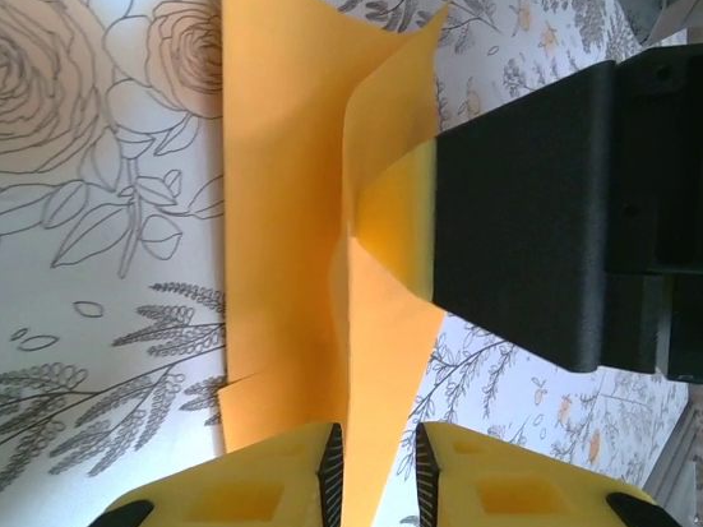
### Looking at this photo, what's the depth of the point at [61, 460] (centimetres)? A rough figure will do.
10 cm or so.

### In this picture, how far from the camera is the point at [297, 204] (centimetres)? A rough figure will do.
The camera is 13 cm from the point at [297, 204].

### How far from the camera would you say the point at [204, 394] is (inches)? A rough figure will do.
5 in or so.

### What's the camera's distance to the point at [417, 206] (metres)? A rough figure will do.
0.11 m.

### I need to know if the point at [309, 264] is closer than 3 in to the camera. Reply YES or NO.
NO.

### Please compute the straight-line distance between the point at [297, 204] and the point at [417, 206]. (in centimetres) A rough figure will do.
Roughly 4 cm in a straight line.

